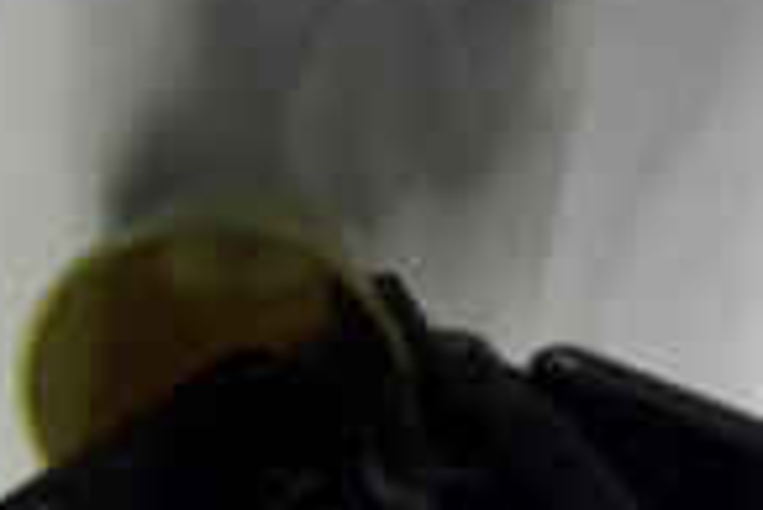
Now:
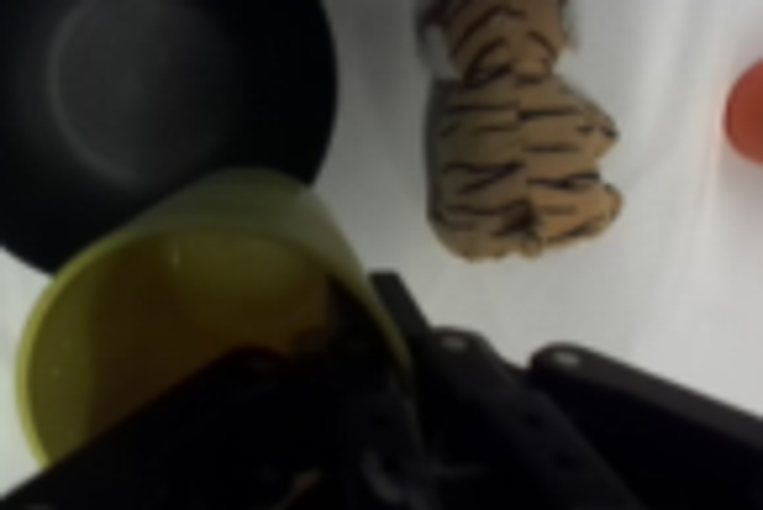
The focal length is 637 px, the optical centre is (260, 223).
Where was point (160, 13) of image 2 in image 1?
out of view
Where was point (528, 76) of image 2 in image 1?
out of view
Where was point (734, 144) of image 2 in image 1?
out of view
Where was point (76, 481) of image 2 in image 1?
on the gripper
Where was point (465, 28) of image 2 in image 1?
out of view
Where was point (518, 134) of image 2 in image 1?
out of view
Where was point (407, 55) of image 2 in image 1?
out of view
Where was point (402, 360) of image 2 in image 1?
on the gripper
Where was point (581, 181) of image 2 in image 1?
out of view
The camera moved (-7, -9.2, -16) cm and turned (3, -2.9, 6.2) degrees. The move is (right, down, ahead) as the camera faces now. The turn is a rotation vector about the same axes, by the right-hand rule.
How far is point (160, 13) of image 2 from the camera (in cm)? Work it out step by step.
In image 1: out of view, so can't triangulate
Depth ≈ 31.4 cm
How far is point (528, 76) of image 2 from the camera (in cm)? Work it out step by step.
In image 1: out of view, so can't triangulate
Depth ≈ 27.3 cm
